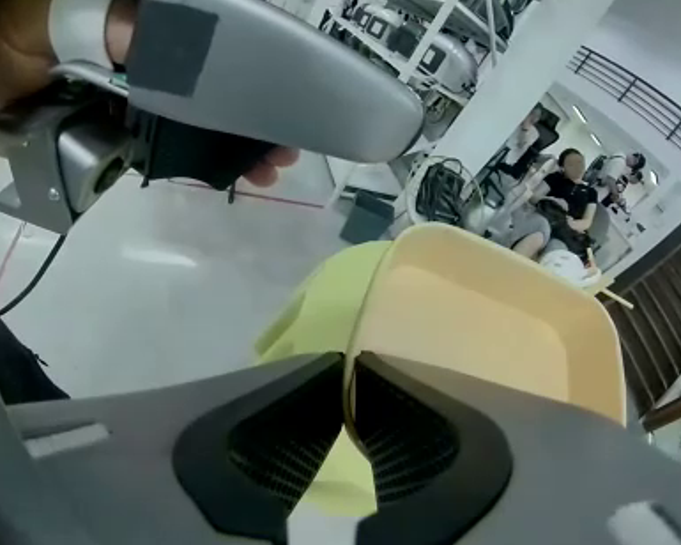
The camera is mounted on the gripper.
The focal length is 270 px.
Input: How far is the table at [313, 294] from me, looking through this camera (meters)?
Output: 0.50 metres
Input: Which of these is closer to the viewer: the point at [260, 243] or the point at [586, 73]?
Output: the point at [260, 243]
Input: Out of the point at [151, 246] and the point at [301, 239], which is closer in?
Output: the point at [151, 246]
Input: how far away is the table at [313, 294] from the point at [167, 197]
Measure in meters.
Output: 1.23 metres
Input: What is the depth value of the point at [223, 248] (meters)?
Output: 1.27 metres
Input: how far away is the point at [259, 200] from the camera in this shot
Measure in meters.
Output: 1.52 metres
Input: Give the depth of the point at [167, 197] relative to the camera. Measure in meters.
Output: 1.26 metres
